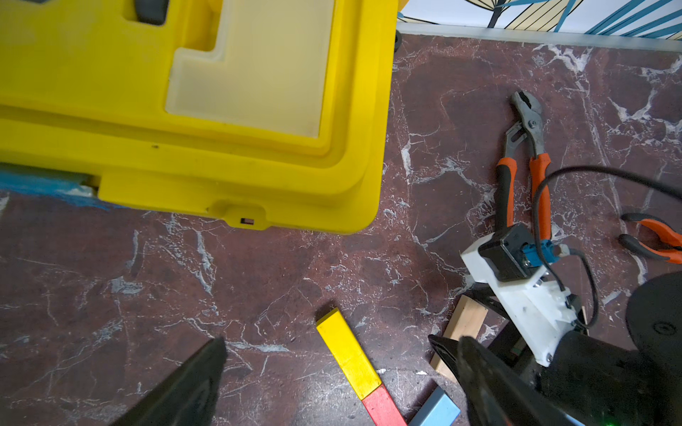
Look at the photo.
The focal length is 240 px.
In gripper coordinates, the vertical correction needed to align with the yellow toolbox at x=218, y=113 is 7.7 centimeters up.
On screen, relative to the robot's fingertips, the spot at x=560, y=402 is lower.
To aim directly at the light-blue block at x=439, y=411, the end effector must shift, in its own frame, down.
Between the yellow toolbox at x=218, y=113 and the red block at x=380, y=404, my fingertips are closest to the yellow toolbox.
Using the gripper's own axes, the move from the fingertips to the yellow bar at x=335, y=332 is 0.6 centimeters left, 14.2 centimeters down and 11.8 centimeters forward.
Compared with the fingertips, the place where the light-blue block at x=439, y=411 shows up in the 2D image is lower.
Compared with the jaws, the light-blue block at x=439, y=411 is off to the right.
